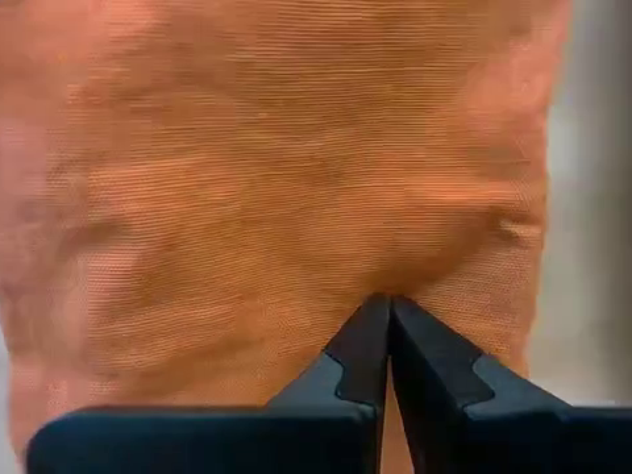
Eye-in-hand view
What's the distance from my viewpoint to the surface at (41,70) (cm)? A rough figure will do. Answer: About 9 cm from the camera.
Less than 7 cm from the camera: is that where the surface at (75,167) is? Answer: Nope.
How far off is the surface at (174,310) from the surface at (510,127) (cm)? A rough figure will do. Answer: About 9 cm apart.
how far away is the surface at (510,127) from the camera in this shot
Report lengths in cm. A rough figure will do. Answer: The camera is 10 cm from the surface at (510,127).
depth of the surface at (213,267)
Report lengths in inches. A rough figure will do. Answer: Depth: 4 in.
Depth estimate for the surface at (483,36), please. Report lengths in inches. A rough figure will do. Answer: The surface at (483,36) sits about 4 in away.
